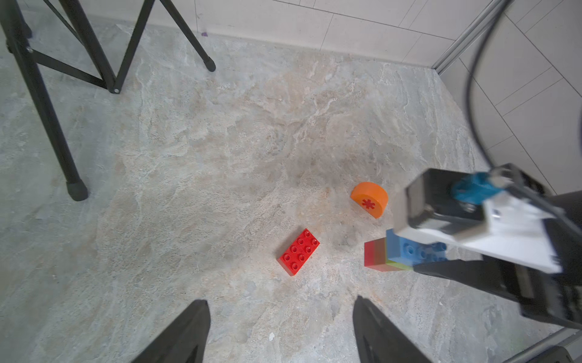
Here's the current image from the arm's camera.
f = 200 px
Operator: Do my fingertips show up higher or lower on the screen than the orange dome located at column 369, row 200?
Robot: Lower
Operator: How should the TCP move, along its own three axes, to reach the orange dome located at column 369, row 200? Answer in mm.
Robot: 153 millimetres right, 89 millimetres down, 252 millimetres forward
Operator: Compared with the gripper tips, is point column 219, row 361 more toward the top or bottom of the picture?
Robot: Bottom
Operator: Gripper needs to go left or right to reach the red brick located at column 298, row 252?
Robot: Right
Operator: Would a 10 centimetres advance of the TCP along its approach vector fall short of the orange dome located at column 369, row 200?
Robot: Yes
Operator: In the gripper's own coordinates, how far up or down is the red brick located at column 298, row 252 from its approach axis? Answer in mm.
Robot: 121 millimetres down
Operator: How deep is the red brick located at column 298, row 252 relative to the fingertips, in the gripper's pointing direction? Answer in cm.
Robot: 16.3 centimetres
